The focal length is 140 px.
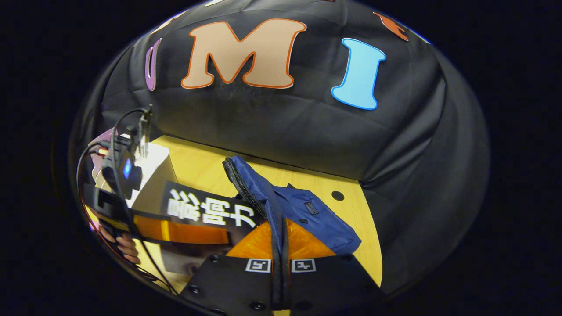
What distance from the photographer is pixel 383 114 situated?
36.2 centimetres

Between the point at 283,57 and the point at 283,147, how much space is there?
0.35 metres

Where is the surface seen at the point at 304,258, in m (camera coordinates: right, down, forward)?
(0.016, 0.075, 0.074)

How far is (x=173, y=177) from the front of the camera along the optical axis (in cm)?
27.4

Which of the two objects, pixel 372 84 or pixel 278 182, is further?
pixel 278 182

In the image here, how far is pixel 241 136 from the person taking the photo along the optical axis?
1.648ft

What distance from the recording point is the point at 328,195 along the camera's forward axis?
0.50 metres

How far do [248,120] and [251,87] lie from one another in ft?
0.43

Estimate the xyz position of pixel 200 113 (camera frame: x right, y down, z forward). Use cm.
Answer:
(-30.5, -20.7, 43.3)

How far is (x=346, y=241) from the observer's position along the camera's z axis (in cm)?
28.3

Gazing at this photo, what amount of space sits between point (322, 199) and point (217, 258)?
18.07 inches

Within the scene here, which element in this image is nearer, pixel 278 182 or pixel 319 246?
pixel 319 246

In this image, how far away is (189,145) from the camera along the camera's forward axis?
1.913 feet

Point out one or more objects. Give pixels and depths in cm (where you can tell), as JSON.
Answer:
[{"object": "book", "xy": [206, 215]}, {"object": "zipper", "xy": [243, 188], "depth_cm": 15.2}]

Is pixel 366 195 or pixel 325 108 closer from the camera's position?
pixel 325 108

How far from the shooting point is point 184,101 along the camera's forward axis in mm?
384

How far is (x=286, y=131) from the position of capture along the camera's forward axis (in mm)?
470

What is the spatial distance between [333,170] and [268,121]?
34.1 cm
